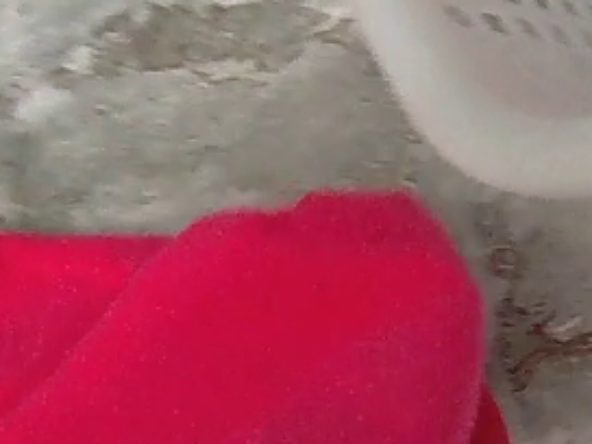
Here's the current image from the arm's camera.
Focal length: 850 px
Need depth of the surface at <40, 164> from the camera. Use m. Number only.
0.396
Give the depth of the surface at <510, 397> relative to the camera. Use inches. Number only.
10.3
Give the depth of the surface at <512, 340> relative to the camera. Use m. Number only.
0.262
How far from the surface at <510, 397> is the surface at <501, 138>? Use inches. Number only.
5.1
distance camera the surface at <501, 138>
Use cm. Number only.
15.7
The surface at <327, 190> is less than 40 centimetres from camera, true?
yes
